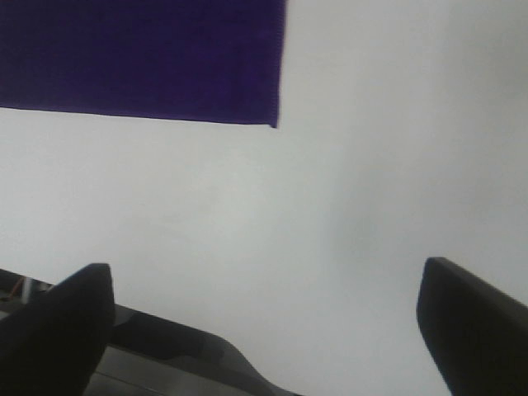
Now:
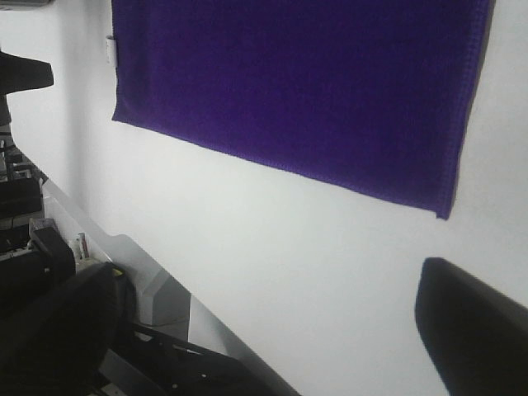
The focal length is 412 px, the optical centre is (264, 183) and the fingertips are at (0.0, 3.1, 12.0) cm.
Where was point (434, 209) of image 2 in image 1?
[269, 122]
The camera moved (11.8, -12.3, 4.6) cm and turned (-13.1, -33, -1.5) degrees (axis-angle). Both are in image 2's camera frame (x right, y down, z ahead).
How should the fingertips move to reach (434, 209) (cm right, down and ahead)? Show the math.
In image 1: (269, 122)
Lens distortion: small
With the camera's turn undone = (269, 122) rotated by (13.1, 33, 1.5) degrees = (555, -3)
Disparity in y = -3 - 209 = -212 px
Pixels from centre = -3 - 183 = -186 px
Depth = (focal length * move down - pixels from centre * move ahead) / disparity = (412 * (-12.3) - (-186) * 4.6) / (-212) = (-5067.6 - (-855.6)) / (-212) = -4212 / (-212) = 19.9 cm
Right of the camera = (x - centre x) * depth / focal length = (434 - 264) * 19.9 / 412 = 8.2 cm
Down from the camera = (y - centre y) * depth / focal length = (209 - 183) * 19.9 / 412 = 1.3 cm
Offset = (right, down, depth) - fingertips = (8.2, 1.3, 19.9) - (0.0, 3.1, 12.0) = (8.2, -1.8, 7.9) cm
Between the fingers? no
